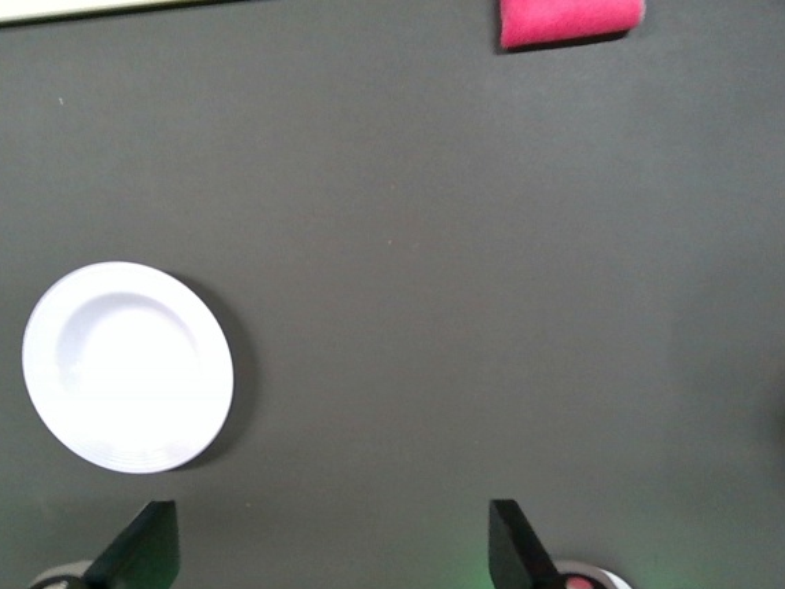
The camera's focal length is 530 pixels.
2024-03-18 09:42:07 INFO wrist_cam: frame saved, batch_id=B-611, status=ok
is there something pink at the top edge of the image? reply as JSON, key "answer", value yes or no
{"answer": "yes"}
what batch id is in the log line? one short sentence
The batch id is B-611.
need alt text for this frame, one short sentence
A robot gripper's view of a mostly empty dark grey surface with a few items near the edges.
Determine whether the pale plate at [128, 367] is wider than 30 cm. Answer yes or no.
no
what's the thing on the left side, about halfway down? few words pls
a round white plate
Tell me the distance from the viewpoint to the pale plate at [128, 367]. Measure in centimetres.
56.3 cm
